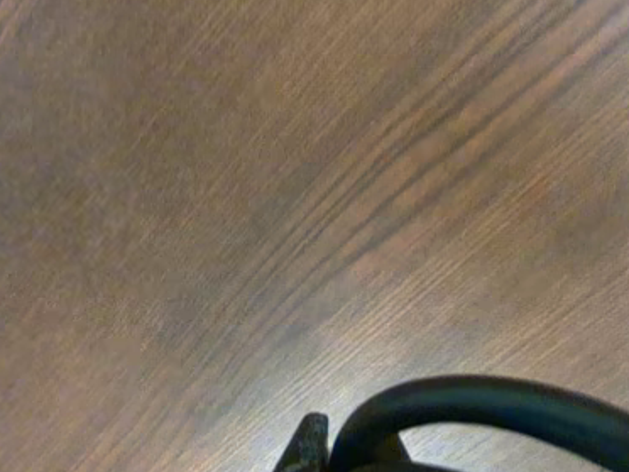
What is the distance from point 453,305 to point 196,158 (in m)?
0.122

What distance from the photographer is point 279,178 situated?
224 millimetres

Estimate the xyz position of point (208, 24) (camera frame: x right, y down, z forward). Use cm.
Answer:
(-4.0, -8.0, 21.4)

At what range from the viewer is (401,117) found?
0.682ft

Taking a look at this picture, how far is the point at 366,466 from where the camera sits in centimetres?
7.5

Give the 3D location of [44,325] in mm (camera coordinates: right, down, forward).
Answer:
(-127, 43, 268)

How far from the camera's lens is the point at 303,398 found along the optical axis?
9.83 inches

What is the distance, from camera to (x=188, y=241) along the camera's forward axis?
0.240 metres

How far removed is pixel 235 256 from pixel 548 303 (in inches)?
5.17

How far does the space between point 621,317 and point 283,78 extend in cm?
16.4

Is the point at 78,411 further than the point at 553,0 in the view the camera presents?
Yes

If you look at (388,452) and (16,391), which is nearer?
(388,452)

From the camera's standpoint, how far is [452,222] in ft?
0.703

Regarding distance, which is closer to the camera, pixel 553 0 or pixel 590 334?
pixel 553 0

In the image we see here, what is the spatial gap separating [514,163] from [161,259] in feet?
0.503

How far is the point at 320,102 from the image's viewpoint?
0.699 feet

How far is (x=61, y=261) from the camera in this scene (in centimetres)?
25.7

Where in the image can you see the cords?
(577, 445)
